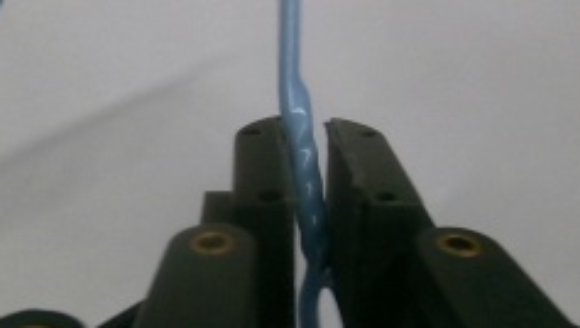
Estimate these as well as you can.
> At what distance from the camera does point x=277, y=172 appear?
Around 0.096 meters
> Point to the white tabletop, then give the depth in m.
x=549, y=69, 0.245 meters
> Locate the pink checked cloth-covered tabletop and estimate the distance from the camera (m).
Not in the image
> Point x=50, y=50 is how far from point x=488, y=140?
Around 0.157 meters
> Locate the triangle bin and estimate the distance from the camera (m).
No triangle bin visible
